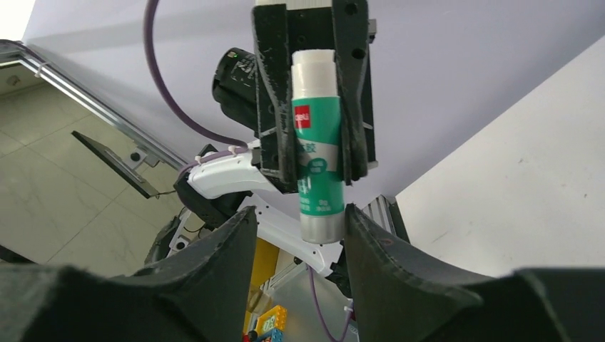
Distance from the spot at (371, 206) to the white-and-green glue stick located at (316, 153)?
766 millimetres
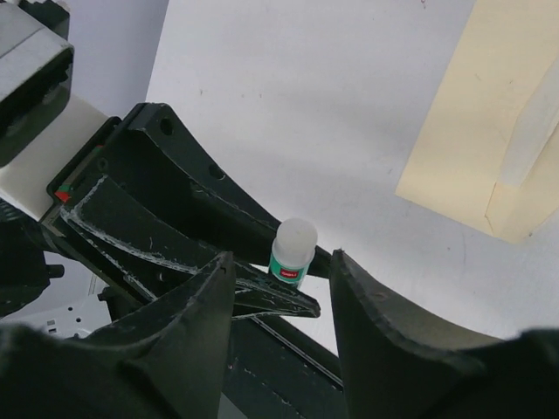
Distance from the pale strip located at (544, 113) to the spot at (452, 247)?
147 millimetres
